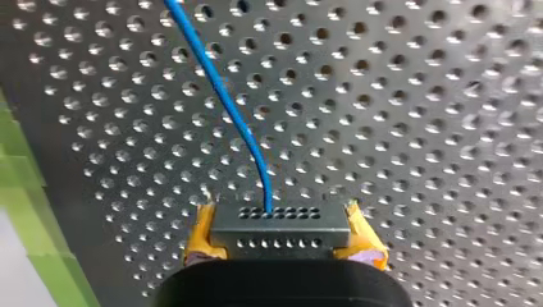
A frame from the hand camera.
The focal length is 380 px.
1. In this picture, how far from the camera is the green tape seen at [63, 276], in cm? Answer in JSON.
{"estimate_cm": 33.0}
